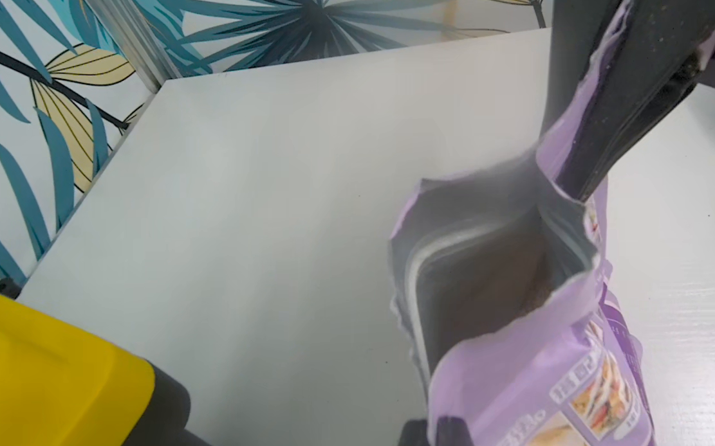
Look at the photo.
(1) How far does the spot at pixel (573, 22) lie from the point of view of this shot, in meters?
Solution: About 0.113 meters from the camera.
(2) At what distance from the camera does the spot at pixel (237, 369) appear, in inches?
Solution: 14.1 inches, roughly.
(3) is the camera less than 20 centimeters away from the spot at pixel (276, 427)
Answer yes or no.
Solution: no
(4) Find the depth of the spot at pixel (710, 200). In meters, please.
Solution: Estimated at 0.314 meters.
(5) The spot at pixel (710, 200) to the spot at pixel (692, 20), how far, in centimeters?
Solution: It comes to 30.5 centimeters.
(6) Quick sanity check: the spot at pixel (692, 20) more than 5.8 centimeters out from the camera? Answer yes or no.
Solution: yes
